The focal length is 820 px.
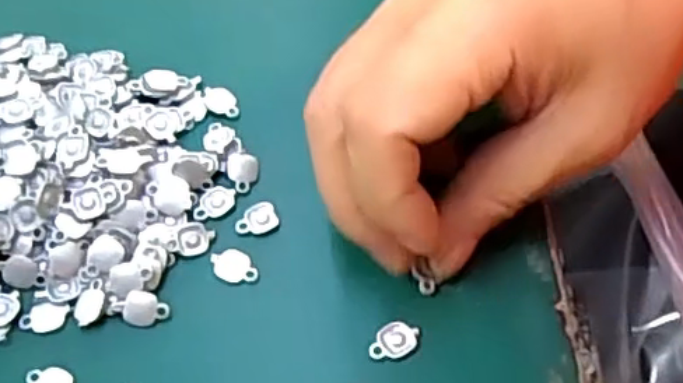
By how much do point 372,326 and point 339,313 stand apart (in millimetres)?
10

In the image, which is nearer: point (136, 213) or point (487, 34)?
point (487, 34)

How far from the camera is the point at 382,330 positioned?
0.746ft

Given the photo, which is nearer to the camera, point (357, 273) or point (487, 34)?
point (487, 34)

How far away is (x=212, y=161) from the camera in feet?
0.83

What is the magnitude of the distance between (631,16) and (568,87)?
0.077ft

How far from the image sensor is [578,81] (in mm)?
204

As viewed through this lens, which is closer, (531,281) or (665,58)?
(665,58)

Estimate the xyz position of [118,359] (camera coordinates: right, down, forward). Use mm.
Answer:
(-62, 47, 225)

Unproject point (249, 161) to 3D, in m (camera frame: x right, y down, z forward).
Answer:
(-0.029, -0.009, 0.257)

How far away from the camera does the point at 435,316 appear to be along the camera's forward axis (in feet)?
0.76

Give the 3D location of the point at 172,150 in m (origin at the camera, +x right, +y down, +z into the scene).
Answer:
(-0.054, -0.013, 0.258)

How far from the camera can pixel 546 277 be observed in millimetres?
237

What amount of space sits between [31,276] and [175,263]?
0.04 meters

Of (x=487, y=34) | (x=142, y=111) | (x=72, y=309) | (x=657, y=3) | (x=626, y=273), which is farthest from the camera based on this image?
(x=626, y=273)

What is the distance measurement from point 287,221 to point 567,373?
0.296 feet

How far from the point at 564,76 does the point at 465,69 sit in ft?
0.10

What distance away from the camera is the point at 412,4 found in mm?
200

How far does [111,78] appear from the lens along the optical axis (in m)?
0.27

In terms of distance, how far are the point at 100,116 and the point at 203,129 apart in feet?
0.11

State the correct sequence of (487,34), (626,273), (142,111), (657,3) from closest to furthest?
(487,34) < (657,3) < (142,111) < (626,273)

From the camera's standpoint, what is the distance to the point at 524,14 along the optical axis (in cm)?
19.0

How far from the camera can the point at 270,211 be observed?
0.25 metres
